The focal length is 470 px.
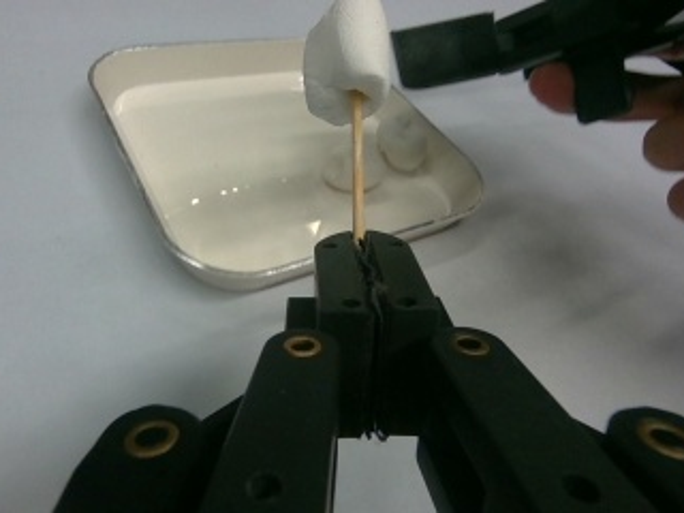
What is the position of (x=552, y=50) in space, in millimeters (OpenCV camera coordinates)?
(76, -75, 173)

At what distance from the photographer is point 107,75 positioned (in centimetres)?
21.1

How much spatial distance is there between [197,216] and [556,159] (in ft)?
0.73

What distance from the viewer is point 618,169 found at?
305mm

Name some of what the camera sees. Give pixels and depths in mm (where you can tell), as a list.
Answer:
- white marshmallow [347, 58]: 129 mm
- square white tray [142, 150]
- thin wooden skewer [358, 161]

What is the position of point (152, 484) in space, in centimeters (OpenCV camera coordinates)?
(-2.0, 2.4, 4.8)

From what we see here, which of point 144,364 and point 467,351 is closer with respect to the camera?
point 467,351

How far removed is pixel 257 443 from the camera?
52 millimetres

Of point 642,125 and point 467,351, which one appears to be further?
point 642,125

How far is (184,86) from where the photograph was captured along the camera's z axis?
24.1 centimetres

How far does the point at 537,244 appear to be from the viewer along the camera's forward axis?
234mm

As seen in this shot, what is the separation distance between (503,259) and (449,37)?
0.10 m

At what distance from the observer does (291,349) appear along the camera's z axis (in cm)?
7.0

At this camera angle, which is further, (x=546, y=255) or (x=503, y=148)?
(x=503, y=148)

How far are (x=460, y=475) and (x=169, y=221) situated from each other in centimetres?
15.1

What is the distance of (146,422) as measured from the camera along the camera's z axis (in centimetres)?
5.7

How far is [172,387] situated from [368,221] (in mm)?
111

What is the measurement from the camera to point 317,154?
0.23 m
